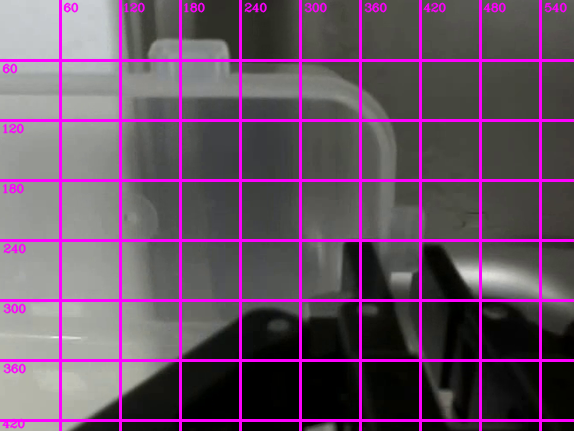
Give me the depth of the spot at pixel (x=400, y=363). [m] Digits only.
0.102
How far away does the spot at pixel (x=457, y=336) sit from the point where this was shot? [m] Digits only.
0.133
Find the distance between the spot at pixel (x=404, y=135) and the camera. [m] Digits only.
0.477
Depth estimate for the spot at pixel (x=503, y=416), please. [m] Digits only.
0.106
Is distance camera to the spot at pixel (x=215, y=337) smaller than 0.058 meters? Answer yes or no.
no
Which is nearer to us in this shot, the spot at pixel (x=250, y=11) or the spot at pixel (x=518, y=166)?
spot at pixel (x=250, y=11)
